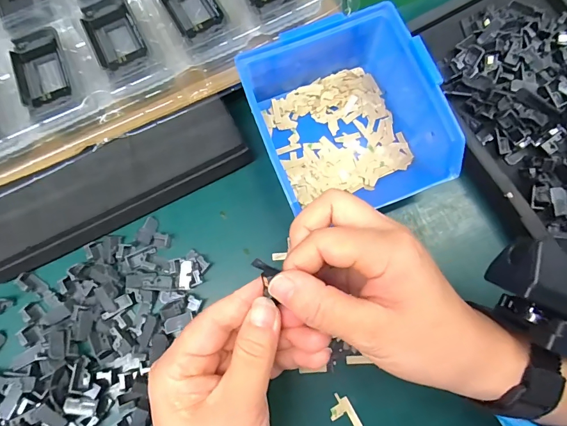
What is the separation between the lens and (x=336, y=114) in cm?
30.4

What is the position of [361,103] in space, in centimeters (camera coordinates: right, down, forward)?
(6.5, -9.2, 30.5)

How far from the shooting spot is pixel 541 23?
0.298 metres

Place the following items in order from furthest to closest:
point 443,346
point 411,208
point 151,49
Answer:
point 411,208, point 151,49, point 443,346

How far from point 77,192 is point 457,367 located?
0.268 meters

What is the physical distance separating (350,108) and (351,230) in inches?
5.96

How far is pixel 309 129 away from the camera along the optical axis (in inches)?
11.96

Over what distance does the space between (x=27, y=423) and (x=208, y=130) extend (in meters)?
0.239

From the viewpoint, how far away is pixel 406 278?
16.9 cm

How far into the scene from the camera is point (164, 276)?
28.5 cm

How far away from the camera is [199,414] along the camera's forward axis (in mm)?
174

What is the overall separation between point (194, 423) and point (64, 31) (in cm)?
28.3

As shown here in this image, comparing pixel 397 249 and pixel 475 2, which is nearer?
pixel 397 249

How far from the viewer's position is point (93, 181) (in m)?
0.273

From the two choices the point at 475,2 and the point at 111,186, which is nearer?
the point at 111,186

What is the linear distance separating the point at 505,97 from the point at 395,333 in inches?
8.49

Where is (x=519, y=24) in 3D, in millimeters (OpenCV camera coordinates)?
(196, -156, 300)

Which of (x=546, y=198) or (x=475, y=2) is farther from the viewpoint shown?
(x=475, y=2)

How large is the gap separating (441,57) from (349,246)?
0.706 ft

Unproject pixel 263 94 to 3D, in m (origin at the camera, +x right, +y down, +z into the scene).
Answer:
(-0.017, -0.100, 0.309)

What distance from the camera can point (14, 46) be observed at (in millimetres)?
273

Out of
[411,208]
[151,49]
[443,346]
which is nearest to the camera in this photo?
[443,346]

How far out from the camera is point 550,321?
0.174m
